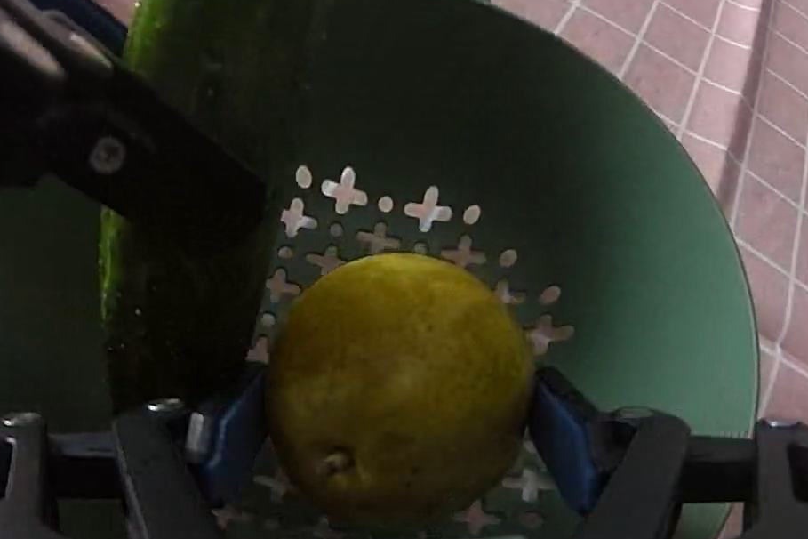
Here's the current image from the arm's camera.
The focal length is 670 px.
Compared with the yellow fruit at pixel (x=400, y=368), the green colander is, in distance from the camera, farther.
Considering only the image's vertical axis, the way the green colander lies from the yellow fruit at pixel (x=400, y=368) is up.
